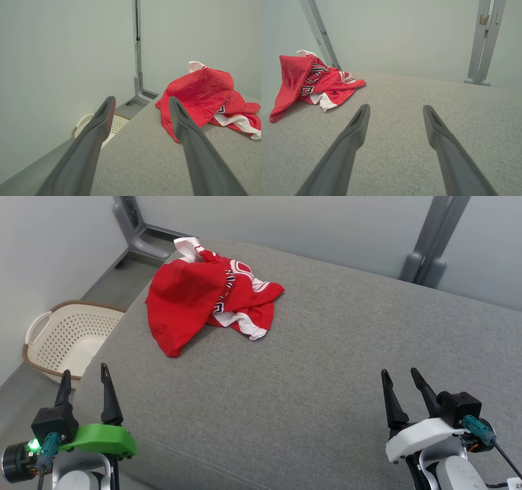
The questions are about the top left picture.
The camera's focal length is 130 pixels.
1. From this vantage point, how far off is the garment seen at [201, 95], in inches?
12.1 in
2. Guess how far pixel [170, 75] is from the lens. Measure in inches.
35.4 in
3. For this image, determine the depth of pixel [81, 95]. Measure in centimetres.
66.4 cm
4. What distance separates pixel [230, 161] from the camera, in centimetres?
23.7 cm
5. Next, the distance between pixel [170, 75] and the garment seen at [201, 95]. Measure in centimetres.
62.1 cm
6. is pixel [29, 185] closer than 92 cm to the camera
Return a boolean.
True
